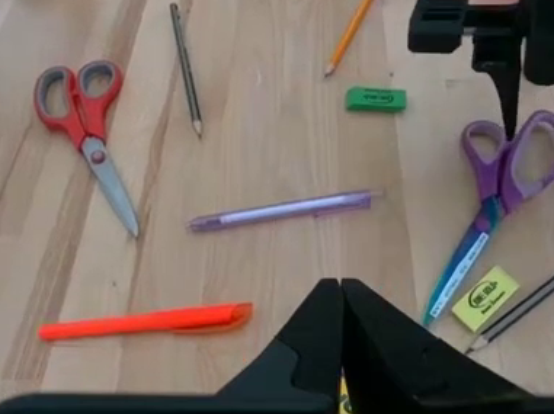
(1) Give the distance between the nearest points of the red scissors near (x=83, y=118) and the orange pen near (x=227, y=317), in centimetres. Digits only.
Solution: 6
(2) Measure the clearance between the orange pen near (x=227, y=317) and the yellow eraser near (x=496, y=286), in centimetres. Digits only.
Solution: 13
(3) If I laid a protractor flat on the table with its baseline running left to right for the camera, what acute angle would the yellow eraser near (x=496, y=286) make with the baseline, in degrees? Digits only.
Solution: 38
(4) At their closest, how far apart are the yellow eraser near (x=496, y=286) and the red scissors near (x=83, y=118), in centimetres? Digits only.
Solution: 22
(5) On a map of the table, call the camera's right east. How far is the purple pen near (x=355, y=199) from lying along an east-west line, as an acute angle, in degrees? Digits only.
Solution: 8
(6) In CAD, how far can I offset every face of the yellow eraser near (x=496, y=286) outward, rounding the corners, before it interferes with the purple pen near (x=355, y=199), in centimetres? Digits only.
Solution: 9
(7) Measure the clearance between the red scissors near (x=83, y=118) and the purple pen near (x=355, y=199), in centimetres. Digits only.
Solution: 4
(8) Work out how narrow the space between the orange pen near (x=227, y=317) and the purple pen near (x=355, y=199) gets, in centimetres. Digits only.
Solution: 6
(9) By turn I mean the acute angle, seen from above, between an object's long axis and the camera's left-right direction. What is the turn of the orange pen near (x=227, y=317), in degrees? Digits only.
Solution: 4
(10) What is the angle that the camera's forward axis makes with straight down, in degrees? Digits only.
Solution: 31
